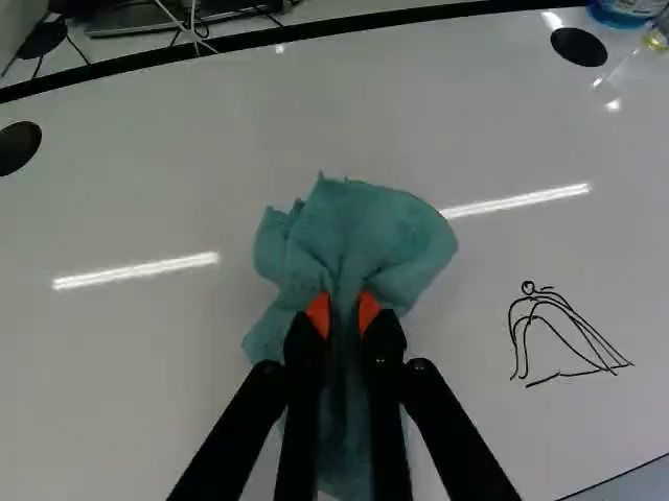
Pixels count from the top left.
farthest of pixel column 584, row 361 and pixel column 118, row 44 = Pixel column 118, row 44
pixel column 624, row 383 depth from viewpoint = 232 mm
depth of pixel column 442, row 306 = 255 mm
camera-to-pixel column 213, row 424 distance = 224 mm
